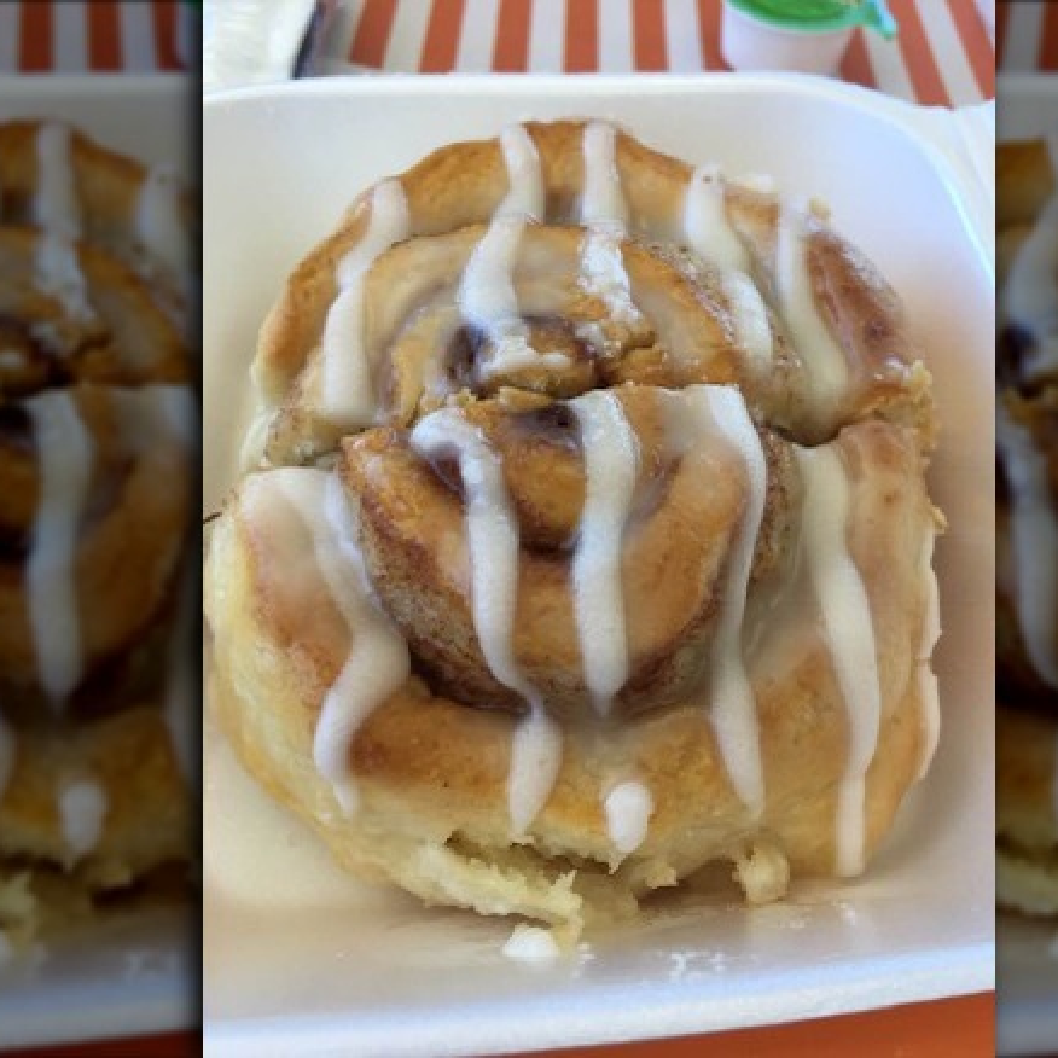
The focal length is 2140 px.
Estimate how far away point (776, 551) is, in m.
0.43
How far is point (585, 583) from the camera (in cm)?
41.8
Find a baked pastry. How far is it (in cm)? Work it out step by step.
Location: (583, 535)
Endpoints: (568, 121), (590, 919)
Span in the image = sqrt((590 - 568)^2 + (919 - 121)^2) = 798 px
Real span: about 16.0 cm
Depth = focal length * real span / span in the image = 2140 * 16.0 / 798 = 42.9 cm
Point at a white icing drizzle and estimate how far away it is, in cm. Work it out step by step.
Location: (844, 638)
Endpoints: (824, 450), (858, 870)
Span in the image = sqrt((858 - 824)^2 + (870 - 450)^2) = 421 px
Real span: about 8.5 cm
Depth = focal length * real span / span in the image = 2140 * 8.5 / 421 = 43.2 cm
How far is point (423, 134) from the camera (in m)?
0.46
